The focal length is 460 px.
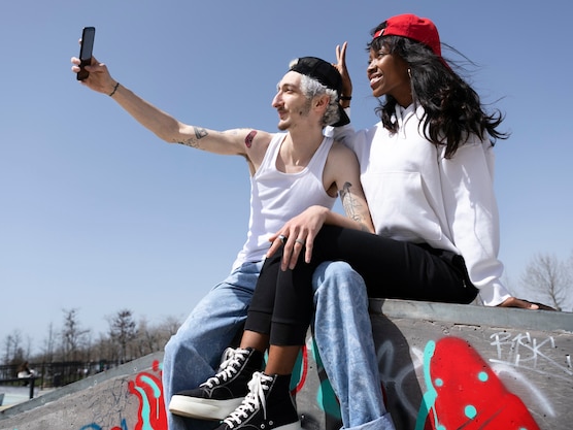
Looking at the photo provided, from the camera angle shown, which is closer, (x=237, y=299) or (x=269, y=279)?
(x=269, y=279)

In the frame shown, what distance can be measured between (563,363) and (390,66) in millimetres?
1854

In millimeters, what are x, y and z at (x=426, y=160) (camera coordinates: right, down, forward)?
(701, -274, 2296)

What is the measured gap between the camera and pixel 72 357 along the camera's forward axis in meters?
47.8

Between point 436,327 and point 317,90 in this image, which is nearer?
point 436,327

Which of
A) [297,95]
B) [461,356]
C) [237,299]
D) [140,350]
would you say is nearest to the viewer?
[461,356]

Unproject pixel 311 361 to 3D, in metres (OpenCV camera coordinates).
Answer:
(0.11, 0.64, 2.01)

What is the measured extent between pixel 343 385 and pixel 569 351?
807 millimetres

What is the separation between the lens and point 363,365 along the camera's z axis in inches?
66.5

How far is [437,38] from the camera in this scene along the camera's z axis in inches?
109

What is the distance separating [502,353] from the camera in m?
1.71

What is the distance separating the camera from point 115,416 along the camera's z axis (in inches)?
100

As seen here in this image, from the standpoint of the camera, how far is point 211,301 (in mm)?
2359

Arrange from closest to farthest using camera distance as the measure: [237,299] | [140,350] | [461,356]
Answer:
[461,356] → [237,299] → [140,350]

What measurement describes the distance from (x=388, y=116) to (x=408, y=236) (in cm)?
84

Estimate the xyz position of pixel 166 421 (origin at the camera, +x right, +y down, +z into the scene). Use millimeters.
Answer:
(-636, 1093, 2424)

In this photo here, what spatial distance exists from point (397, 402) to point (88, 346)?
54.9 m

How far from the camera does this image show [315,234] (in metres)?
1.97

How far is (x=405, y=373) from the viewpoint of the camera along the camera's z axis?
1.85m

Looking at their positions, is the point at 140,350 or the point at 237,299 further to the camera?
the point at 140,350

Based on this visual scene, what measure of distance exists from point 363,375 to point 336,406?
33 cm

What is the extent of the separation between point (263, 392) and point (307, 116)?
5.73ft

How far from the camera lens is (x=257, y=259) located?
2.65 meters
